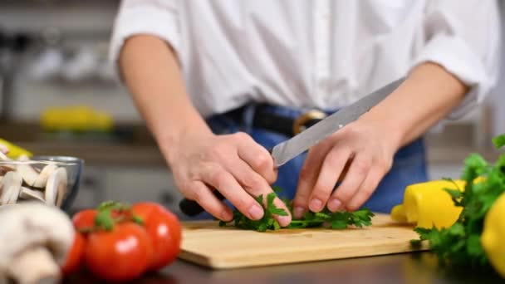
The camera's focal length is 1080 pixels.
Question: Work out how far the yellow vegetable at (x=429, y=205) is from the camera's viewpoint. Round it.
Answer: 1.2 metres, roughly.

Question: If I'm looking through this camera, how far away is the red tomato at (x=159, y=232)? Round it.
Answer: I'd say 0.9 metres.

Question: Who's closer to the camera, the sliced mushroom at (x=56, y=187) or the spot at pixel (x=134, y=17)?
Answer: That's the sliced mushroom at (x=56, y=187).

